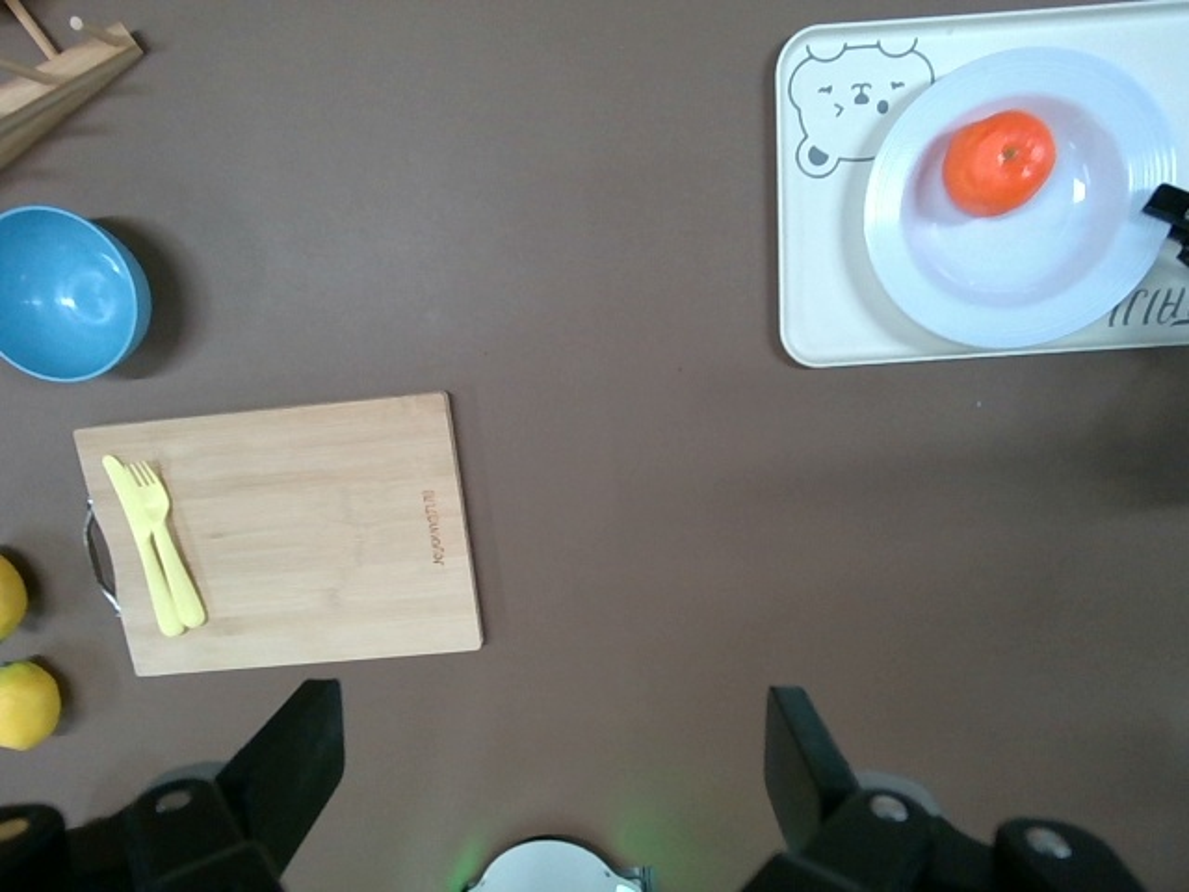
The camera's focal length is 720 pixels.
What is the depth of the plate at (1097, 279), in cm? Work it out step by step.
Actual size ~ 23.4 cm
Edges: (1019, 49), (1019, 346)
Apparent size = 346 - 49 = 297 px
Depth = focal length * actual size / apparent size = 720 * 23.4 / 297 = 56.7 cm
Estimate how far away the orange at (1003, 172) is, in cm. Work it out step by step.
Actual size ~ 7.2 cm
Edges: (981, 120), (1018, 207)
Apparent size = sqrt((1018 - 981)**2 + (207 - 120)**2) = 95 px
Depth = focal length * actual size / apparent size = 720 * 7.2 / 95 = 54.6 cm
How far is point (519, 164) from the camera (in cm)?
58.7
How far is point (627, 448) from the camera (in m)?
0.635
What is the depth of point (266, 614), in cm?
65.7
